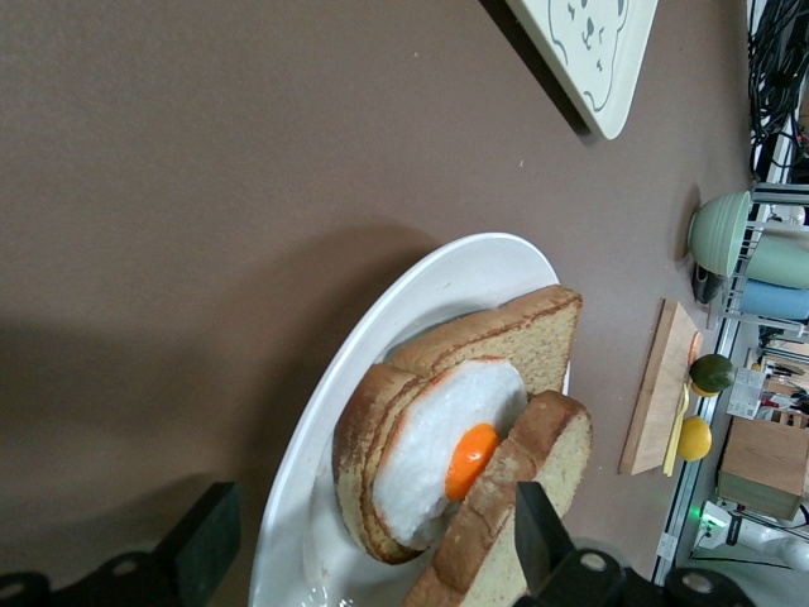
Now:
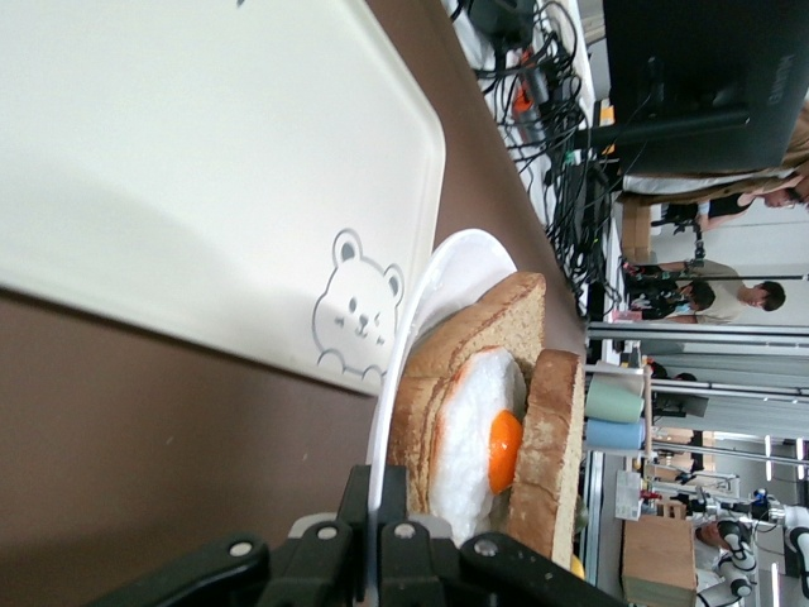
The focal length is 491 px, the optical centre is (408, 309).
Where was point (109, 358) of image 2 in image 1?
out of view
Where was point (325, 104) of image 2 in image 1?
out of view
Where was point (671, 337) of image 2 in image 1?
out of view
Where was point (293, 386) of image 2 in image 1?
[523, 73]
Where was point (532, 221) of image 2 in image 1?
[742, 15]
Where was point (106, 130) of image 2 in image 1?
out of view
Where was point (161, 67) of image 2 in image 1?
out of view
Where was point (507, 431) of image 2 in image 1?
moved
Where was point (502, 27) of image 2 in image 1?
out of view
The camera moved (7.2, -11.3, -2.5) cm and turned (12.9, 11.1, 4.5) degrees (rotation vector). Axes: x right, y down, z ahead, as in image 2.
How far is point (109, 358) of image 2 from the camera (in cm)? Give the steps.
Same point in image 1: out of view, so can't triangulate
Depth ≈ 20.5 cm
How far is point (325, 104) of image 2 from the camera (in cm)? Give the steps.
Same point in image 1: out of view, so can't triangulate
Depth ≈ 32.5 cm
